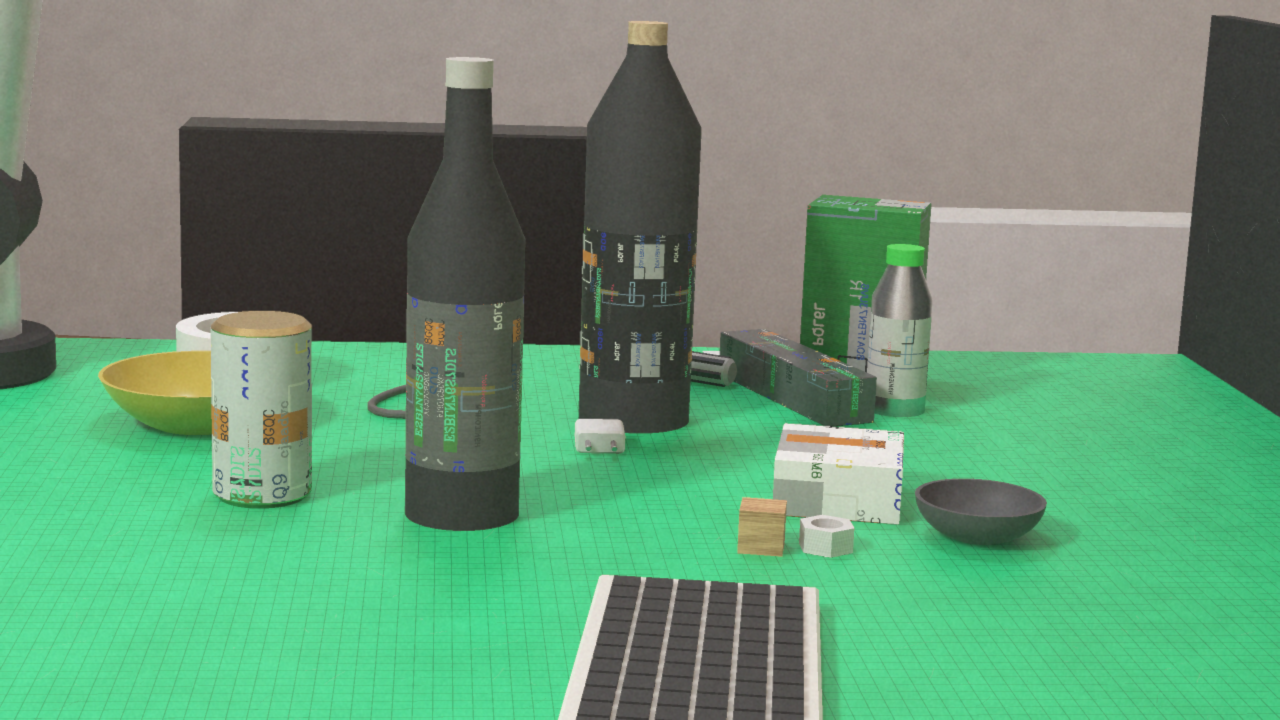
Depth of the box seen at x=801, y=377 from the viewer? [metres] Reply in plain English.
The box seen at x=801, y=377 sits 1.63 meters from the camera.

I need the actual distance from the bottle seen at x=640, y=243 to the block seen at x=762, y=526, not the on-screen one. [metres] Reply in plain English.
distance from the bottle seen at x=640, y=243 to the block seen at x=762, y=526 is roughly 0.32 meters

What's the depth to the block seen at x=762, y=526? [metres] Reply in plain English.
In this image, the depth of the block seen at x=762, y=526 is roughly 1.28 meters.

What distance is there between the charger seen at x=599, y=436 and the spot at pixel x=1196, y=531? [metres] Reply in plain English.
The Euclidean distance from the charger seen at x=599, y=436 to the spot at pixel x=1196, y=531 measures 0.43 meters.

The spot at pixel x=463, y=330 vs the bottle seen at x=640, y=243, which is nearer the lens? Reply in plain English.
In the depth comparison of the spot at pixel x=463, y=330 and the bottle seen at x=640, y=243, the closer one is the spot at pixel x=463, y=330.

